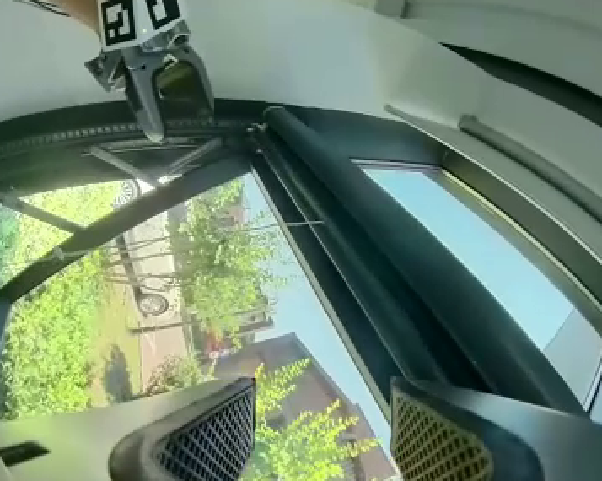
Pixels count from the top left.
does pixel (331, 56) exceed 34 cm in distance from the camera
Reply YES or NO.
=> YES
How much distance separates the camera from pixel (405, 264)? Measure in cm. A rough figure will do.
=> 21 cm
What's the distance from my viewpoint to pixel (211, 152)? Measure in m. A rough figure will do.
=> 0.51 m
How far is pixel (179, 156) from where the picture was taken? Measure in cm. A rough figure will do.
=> 49 cm
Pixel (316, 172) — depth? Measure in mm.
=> 333 mm
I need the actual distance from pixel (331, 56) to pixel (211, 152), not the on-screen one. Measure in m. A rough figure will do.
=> 0.33 m
